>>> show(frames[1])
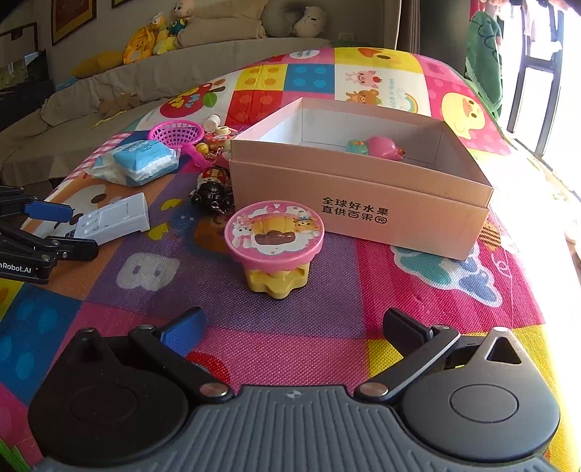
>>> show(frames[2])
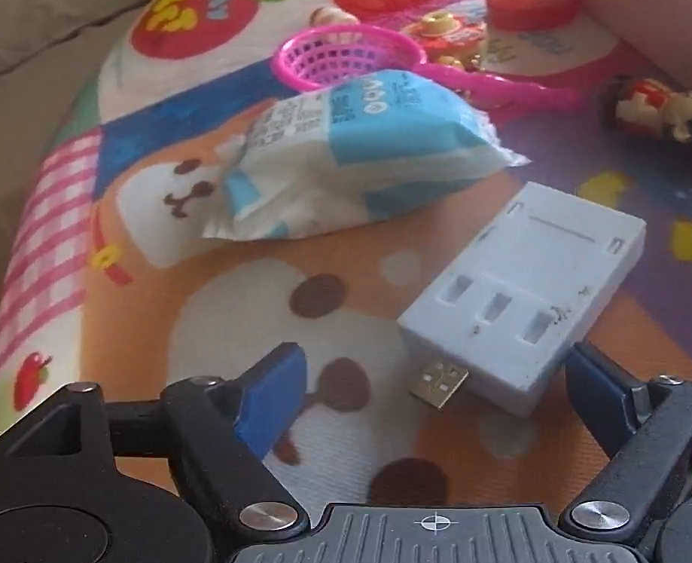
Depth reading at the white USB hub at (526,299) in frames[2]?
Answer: Looks like 149 millimetres.
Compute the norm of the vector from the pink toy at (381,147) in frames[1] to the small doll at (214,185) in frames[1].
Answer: The distance is about 194 millimetres.
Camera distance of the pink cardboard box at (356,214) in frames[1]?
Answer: Approximately 197 millimetres.
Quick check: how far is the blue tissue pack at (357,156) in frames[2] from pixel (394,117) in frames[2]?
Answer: I'd say 20 millimetres.
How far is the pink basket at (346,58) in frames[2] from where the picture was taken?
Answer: Around 314 millimetres.
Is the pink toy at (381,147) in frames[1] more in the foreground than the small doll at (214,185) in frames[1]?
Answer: No.
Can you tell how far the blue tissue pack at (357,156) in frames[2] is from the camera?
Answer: That's 207 millimetres.
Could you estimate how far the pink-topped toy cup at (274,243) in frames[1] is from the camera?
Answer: Estimated at 143 millimetres.
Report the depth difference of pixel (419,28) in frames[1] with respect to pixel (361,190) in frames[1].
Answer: Just about 462 millimetres.
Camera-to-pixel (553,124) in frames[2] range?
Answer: It's 247 millimetres away.
